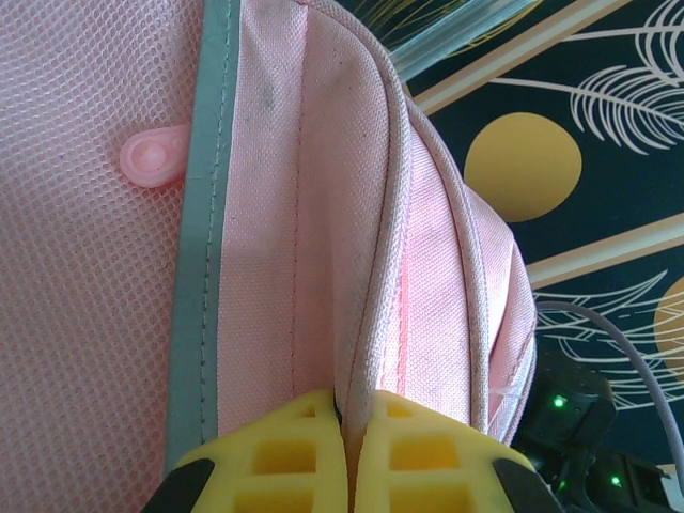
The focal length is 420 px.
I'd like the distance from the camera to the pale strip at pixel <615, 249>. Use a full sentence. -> The pale strip at pixel <615, 249> is at a depth of 64 cm.
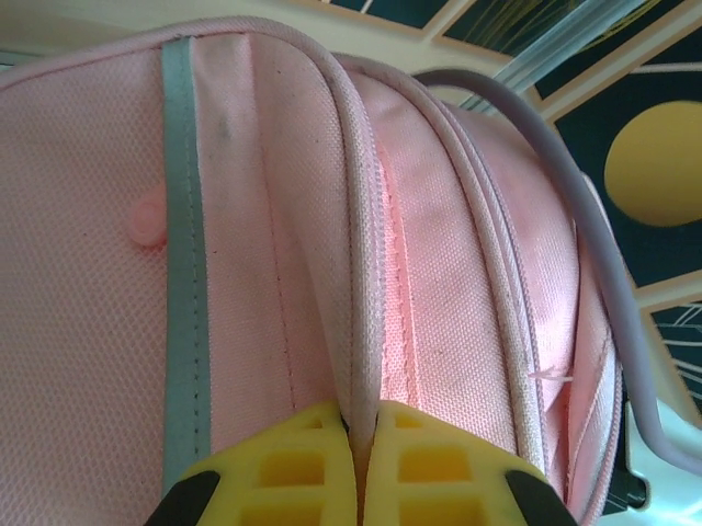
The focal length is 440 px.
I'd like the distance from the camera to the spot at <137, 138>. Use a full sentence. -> The spot at <137, 138> is at a depth of 12 cm.
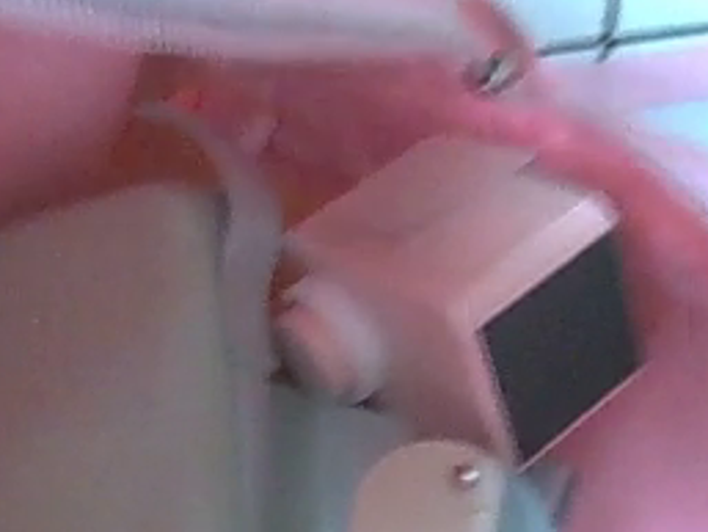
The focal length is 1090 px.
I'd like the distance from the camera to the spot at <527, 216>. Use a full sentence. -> The spot at <527, 216> is at a depth of 28 cm.
